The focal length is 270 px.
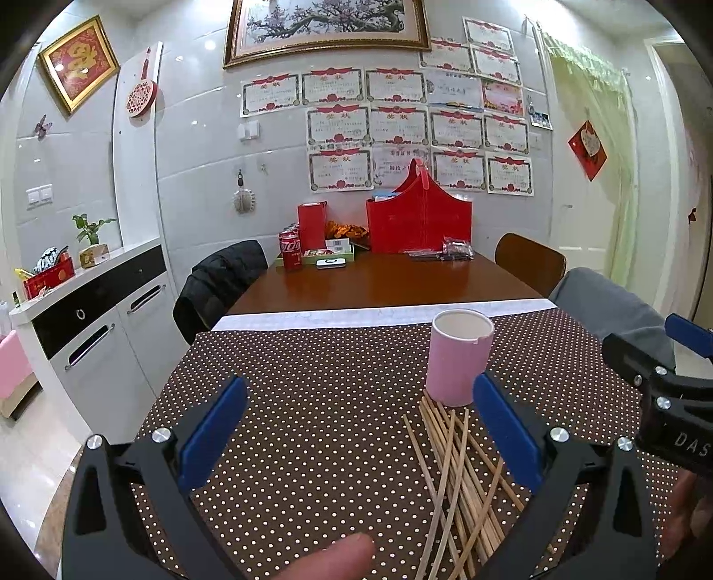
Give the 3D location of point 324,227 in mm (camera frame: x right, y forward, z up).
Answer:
(-141, 1076, 283)

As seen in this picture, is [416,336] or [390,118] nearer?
[416,336]

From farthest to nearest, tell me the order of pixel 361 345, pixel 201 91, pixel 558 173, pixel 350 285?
pixel 558 173 → pixel 201 91 → pixel 350 285 → pixel 361 345

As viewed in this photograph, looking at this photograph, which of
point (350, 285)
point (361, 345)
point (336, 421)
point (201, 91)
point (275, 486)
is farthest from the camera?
point (201, 91)

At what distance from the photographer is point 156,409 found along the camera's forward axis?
12.37 inches

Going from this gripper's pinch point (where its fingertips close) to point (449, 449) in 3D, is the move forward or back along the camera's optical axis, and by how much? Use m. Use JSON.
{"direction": "forward", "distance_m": 0.131}

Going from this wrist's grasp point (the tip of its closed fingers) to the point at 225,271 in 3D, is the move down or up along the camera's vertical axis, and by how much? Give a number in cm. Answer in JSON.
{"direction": "up", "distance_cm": 12.0}

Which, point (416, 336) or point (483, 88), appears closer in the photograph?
point (416, 336)

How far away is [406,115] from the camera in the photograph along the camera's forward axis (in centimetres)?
100.3

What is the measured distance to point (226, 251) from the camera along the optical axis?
865mm

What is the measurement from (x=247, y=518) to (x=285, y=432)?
0.129 metres

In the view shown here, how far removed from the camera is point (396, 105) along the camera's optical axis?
98.4 centimetres

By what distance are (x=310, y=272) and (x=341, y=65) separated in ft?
3.128

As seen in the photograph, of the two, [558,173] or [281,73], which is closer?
[281,73]

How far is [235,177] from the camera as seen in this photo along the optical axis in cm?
108.9

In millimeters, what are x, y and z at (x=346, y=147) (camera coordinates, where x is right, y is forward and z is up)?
(-56, 1062, 654)

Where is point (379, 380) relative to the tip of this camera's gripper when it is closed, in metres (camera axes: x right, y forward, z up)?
(0.031, 0.264, -0.088)

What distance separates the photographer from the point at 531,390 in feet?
1.101

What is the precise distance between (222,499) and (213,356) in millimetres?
297

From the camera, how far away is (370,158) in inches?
42.72

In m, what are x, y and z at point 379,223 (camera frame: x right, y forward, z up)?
(0.077, 1.017, 0.282)

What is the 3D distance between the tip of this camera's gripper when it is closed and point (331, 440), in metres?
0.217

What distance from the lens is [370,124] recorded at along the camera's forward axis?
1.022 metres

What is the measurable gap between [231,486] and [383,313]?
1.456ft

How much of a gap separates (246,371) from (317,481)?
238 mm

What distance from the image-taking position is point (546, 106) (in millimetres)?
933

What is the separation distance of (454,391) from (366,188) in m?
1.017
